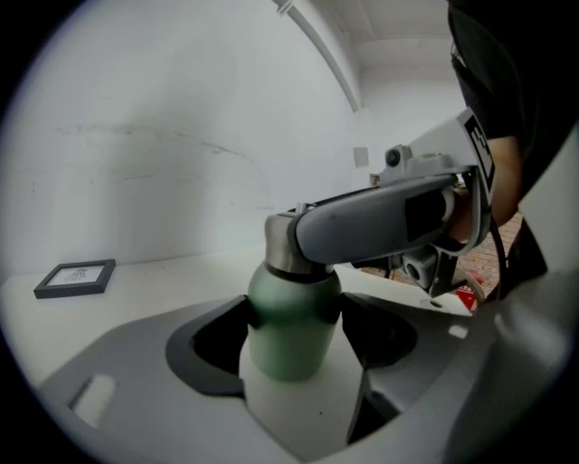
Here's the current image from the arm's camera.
depth to the spot at pixel (255, 167) = 16 inches
range to the spot at pixel (315, 329) = 3 inches
the spot at pixel (255, 167) to the spot at pixel (315, 329) straight line = 18 inches
line length the spot at pixel (185, 229) to the spot at pixel (200, 212) = 2 inches
depth reading for the spot at pixel (251, 223) = 18 inches
point-to-point distance the spot at pixel (277, 295)–the spot at pixel (251, 223) = 15 inches
range to the spot at pixel (185, 229) = 11 inches
deeper object, the spot at pixel (277, 295) vs the spot at pixel (200, 212) = The spot at pixel (200, 212)
